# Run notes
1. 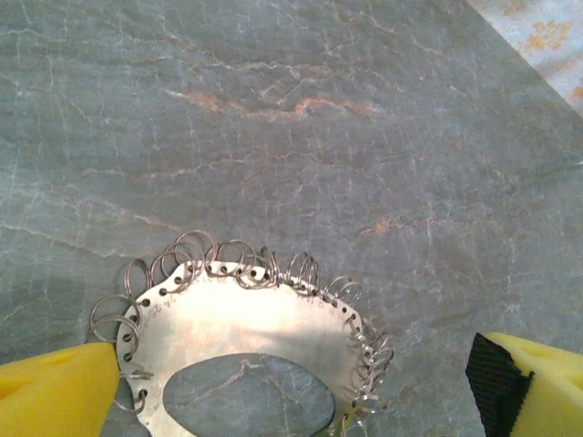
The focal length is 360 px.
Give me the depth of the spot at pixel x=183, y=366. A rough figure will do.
Measured from the camera, the spot at pixel x=183, y=366 is 19 cm away.
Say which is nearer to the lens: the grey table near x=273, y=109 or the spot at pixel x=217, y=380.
Of the grey table near x=273, y=109 and the spot at pixel x=217, y=380, the shallower in depth is the spot at pixel x=217, y=380.
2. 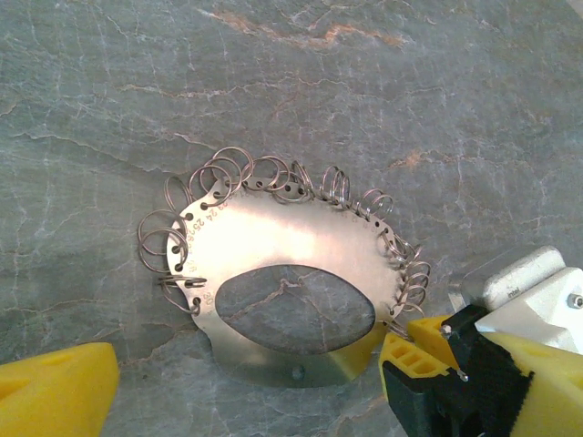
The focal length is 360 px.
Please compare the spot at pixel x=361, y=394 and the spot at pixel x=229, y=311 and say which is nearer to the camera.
Of the spot at pixel x=361, y=394 and the spot at pixel x=229, y=311, the lower depth value goes to the spot at pixel x=229, y=311.
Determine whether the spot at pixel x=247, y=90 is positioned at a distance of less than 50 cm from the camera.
yes
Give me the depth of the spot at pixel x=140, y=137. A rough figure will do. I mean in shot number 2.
Seen from the camera, the spot at pixel x=140, y=137 lies at a depth of 18 cm.
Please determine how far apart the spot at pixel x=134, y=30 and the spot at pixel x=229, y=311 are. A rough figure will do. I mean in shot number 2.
The segment joining the spot at pixel x=134, y=30 and the spot at pixel x=229, y=311 has a length of 16 cm.
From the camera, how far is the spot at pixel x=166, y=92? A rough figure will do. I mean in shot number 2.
Seen from the camera, the spot at pixel x=166, y=92 lies at a depth of 19 cm.
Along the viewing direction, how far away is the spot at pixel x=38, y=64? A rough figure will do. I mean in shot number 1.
The photo places the spot at pixel x=38, y=64 at a depth of 18 cm.
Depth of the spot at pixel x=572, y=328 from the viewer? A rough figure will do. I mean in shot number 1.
In camera coordinates, the spot at pixel x=572, y=328 has a depth of 44 cm.
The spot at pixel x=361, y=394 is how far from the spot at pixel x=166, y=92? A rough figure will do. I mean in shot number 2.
Between the spot at pixel x=166, y=92 and the spot at pixel x=361, y=394, the distance is 22 cm.
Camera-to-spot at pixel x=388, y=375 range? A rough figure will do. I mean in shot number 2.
Relative to the camera, the spot at pixel x=388, y=375 sits at a depth of 20 cm.
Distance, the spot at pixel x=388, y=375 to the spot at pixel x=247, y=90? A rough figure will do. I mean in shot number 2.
A string stretched from the spot at pixel x=388, y=375 to the spot at pixel x=247, y=90 would measure 19 cm.
